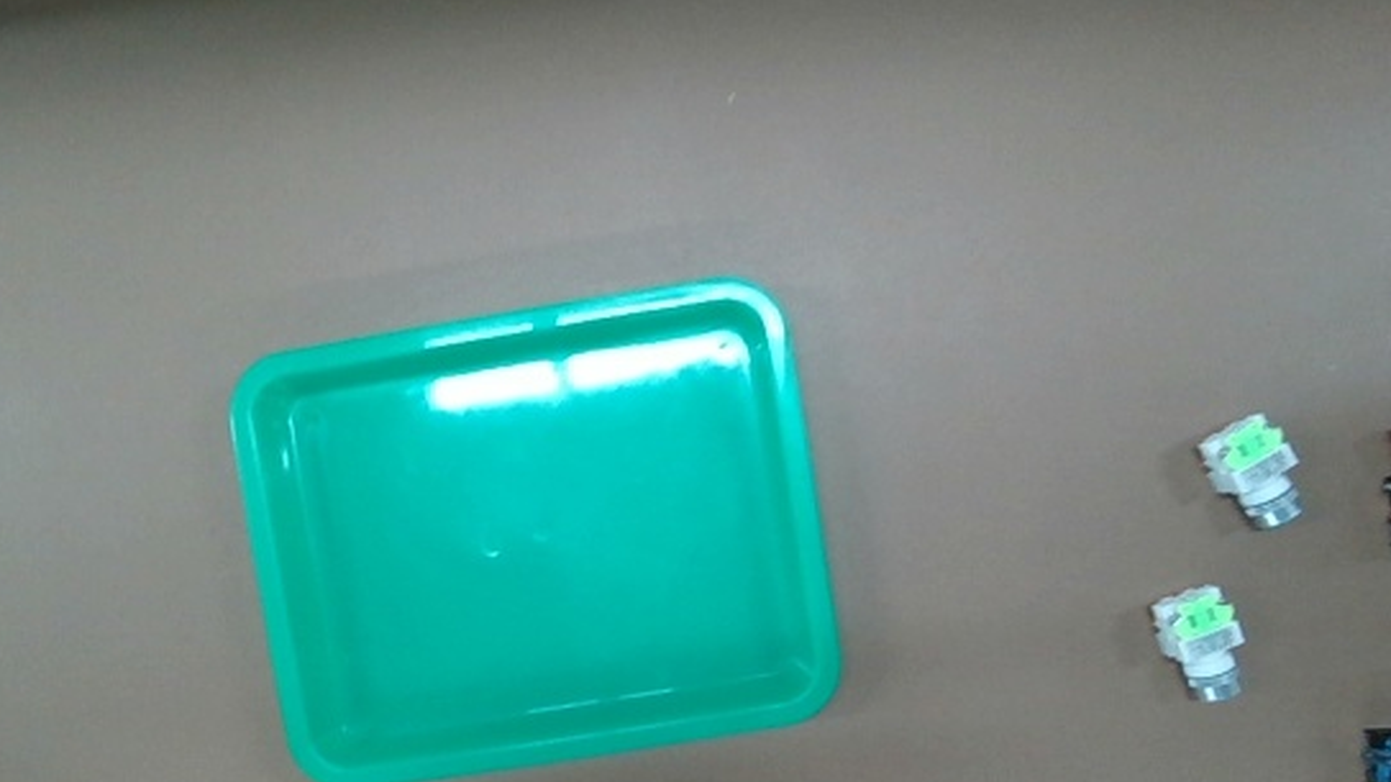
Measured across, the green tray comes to 331 millimeters.
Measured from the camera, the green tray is 610 millimeters away.
